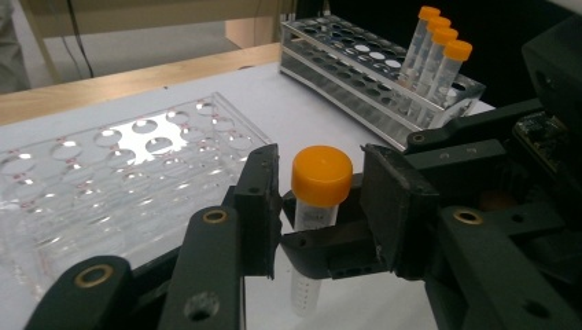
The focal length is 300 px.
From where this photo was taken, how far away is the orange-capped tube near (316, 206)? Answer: 98 millimeters
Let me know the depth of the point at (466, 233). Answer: 62 millimeters
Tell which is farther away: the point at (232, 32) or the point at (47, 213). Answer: the point at (232, 32)
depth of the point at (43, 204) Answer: 154 millimeters
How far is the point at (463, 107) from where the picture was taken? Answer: 321 millimeters
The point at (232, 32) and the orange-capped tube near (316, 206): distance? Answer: 2406 millimeters
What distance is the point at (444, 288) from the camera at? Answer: 70 millimeters
